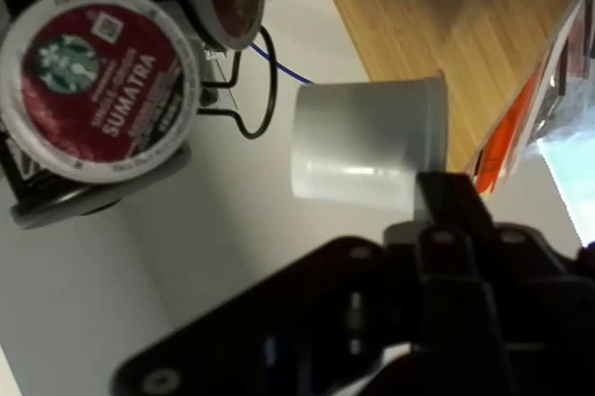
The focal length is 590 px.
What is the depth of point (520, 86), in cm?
25.5
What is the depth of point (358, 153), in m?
0.18
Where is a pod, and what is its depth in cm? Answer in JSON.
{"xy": [358, 142], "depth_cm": 17.8}
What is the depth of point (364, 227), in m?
0.92
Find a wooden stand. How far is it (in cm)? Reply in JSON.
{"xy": [427, 43], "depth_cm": 29.1}
